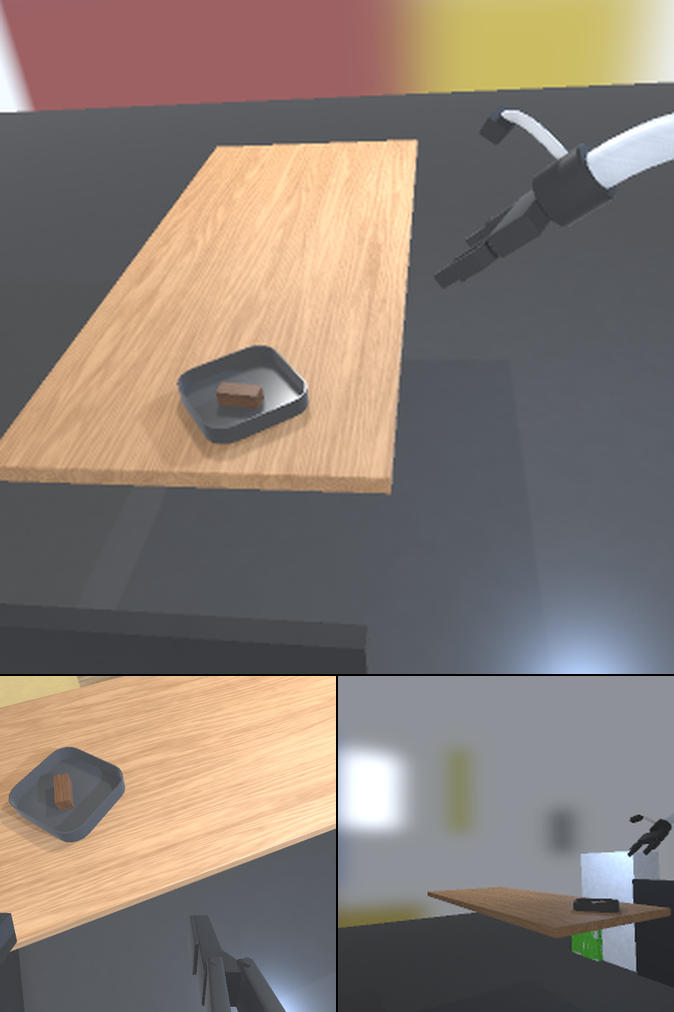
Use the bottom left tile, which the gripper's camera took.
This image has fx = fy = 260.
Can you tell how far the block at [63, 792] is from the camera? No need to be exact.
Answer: 46cm.
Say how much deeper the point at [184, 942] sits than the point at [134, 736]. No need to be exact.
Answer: 55cm.
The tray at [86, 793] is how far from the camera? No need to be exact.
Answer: 49cm.
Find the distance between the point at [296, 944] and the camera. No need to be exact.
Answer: 111cm.
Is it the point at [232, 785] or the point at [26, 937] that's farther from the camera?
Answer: The point at [232, 785].
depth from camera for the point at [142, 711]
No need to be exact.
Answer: 61cm.
